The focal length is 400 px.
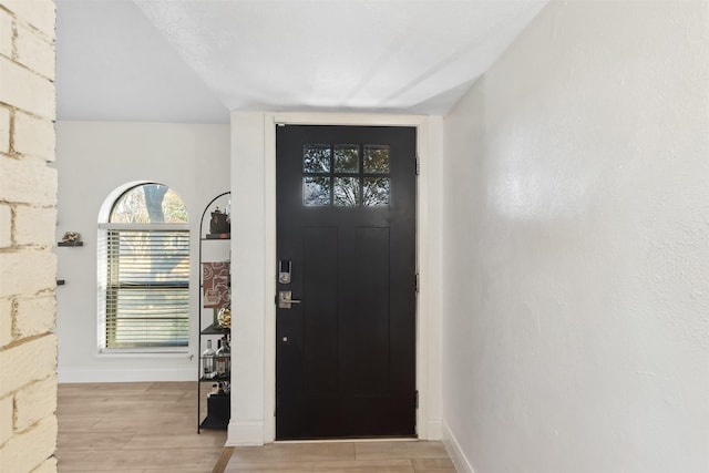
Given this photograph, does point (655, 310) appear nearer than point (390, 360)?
Yes

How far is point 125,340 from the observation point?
390cm

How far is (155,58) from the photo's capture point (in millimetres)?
2418

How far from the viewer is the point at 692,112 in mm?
852

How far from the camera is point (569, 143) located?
129cm

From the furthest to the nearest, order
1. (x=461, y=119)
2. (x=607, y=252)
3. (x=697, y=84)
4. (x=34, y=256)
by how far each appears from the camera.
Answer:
(x=461, y=119), (x=607, y=252), (x=697, y=84), (x=34, y=256)

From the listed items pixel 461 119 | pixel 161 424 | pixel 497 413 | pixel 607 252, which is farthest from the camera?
pixel 161 424

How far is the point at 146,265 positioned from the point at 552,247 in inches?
145

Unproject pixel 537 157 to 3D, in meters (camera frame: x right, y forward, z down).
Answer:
(0.68, 1.49, -0.29)

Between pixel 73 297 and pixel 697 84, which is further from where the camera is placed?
pixel 73 297

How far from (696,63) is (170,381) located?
4174 mm

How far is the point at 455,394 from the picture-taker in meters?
2.47

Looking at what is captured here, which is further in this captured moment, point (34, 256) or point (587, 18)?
point (587, 18)

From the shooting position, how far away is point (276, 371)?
8.94 feet

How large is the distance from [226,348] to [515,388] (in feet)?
6.98

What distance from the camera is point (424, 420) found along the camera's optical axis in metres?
2.74

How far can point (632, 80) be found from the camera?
40.3 inches

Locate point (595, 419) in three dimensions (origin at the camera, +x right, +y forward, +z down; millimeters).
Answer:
(698, 1166, 530)

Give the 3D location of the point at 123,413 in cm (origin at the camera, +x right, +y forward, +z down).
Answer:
(-179, 312, 138)

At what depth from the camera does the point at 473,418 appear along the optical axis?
2172 millimetres

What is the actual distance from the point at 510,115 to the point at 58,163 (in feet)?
12.8

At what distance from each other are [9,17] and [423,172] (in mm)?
2365

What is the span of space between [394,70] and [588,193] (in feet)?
3.86
